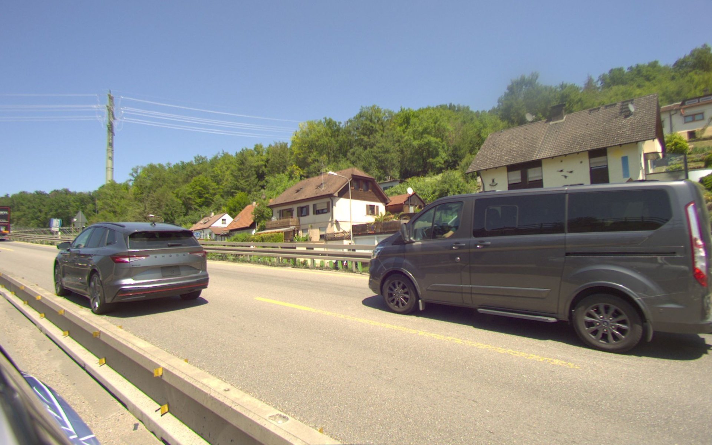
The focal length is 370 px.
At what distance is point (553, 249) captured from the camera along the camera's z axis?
465 cm

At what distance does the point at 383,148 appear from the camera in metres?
76.2

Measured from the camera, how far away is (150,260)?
16.5 ft

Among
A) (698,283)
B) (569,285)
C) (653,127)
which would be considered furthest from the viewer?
(653,127)

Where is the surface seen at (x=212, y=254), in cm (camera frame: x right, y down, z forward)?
(-204, 48, 546)

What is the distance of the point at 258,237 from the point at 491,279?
42.0 metres

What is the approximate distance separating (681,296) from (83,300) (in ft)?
30.0

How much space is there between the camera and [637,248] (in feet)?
13.4

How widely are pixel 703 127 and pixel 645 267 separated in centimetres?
5922

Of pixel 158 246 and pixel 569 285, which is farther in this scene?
pixel 158 246

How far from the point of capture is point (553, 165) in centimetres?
3120

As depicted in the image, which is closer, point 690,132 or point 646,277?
point 646,277

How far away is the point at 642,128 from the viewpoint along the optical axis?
27.5 metres

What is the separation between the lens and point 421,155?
79.1 metres

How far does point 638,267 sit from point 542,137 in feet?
112

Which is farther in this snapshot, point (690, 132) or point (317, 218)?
point (690, 132)

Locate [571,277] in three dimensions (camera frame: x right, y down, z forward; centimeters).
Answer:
(269, 66, 451)

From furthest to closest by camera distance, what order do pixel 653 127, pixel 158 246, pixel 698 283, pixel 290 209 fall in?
pixel 290 209 → pixel 653 127 → pixel 158 246 → pixel 698 283

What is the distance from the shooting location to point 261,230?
52383 millimetres

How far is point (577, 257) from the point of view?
4.47 meters

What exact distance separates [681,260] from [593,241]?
0.78 m

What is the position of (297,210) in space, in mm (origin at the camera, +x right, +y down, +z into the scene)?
(-6438, -1228, 45160)

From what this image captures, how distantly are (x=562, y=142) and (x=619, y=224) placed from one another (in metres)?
31.9
